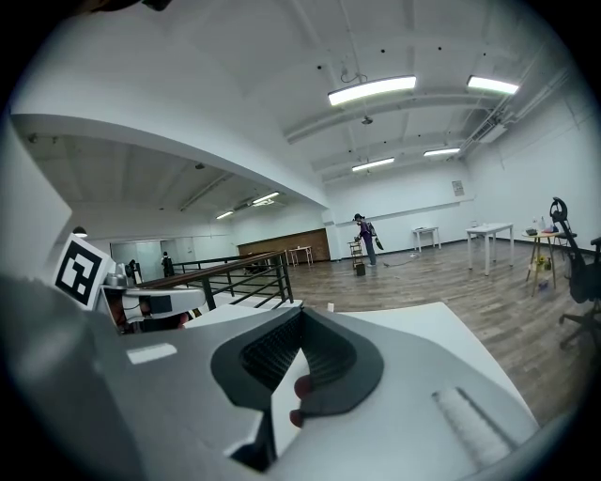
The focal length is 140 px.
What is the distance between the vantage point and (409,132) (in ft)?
8.777

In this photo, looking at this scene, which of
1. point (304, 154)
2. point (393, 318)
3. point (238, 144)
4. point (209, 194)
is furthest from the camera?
point (209, 194)

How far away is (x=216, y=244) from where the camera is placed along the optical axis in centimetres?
591.6

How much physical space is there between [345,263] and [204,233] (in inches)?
238.49

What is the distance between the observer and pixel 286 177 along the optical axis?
8.607ft

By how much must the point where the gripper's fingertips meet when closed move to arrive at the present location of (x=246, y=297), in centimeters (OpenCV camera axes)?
(-61.8, 58.2, 132.8)

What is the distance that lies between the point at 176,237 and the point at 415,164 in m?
9.718

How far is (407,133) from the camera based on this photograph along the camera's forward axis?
8.924ft

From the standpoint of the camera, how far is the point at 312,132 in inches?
103.18

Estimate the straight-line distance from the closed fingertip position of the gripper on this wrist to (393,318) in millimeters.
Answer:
529

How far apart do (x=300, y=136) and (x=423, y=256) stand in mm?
4508

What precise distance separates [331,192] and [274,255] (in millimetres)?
4139

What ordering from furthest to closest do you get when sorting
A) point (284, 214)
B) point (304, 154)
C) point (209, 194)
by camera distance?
point (284, 214)
point (209, 194)
point (304, 154)

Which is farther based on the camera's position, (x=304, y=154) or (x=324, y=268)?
(x=324, y=268)

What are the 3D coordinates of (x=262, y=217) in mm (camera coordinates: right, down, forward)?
(-1875, -1013, 6307)

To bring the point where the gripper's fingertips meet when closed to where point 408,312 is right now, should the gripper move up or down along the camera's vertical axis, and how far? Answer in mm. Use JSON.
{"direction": "down", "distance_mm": 225}

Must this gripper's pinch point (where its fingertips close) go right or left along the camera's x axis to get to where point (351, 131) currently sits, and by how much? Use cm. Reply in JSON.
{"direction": "right", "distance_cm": 113.1}

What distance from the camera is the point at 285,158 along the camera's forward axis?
8.712ft

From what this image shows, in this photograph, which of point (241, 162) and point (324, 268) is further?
point (324, 268)

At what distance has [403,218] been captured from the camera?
4.337 m

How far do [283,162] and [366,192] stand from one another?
3.440 m

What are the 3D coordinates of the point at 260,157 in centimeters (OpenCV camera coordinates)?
(-65.4, -125.8, 194.3)

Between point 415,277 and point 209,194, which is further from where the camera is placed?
point 209,194

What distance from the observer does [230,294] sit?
2.922 metres

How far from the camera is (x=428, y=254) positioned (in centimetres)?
341.0

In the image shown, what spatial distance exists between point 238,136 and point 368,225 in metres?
3.586

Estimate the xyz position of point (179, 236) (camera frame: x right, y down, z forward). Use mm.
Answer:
(-5282, -142, 4939)
